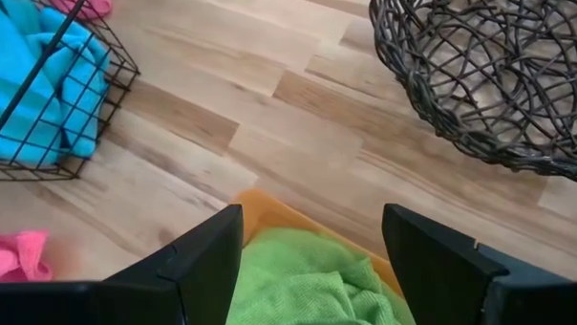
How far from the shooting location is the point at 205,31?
0.409m

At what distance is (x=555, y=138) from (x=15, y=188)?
628 mm

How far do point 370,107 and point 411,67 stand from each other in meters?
0.110

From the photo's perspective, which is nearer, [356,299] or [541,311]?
[541,311]

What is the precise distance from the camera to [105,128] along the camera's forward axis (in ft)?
1.316

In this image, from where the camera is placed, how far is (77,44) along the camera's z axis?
36.0cm

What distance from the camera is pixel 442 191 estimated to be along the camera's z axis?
1.004 feet

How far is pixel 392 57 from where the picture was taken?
0.240m

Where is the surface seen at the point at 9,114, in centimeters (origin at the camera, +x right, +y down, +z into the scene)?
(-24.6, -4.3, 27.0)

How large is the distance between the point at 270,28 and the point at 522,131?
299 mm

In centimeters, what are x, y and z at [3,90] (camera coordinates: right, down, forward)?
(-31.7, -8.0, 34.2)

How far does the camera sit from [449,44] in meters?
0.335

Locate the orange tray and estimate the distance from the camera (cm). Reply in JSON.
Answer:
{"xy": [263, 206], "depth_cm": 31.1}

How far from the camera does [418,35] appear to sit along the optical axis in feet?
1.119

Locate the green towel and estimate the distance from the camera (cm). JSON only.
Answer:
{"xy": [310, 277], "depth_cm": 25.0}

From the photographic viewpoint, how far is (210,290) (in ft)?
0.240

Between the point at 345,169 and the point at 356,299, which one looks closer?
the point at 356,299

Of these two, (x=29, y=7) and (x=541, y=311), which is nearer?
(x=541, y=311)

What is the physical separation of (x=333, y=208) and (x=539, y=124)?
0.704 ft
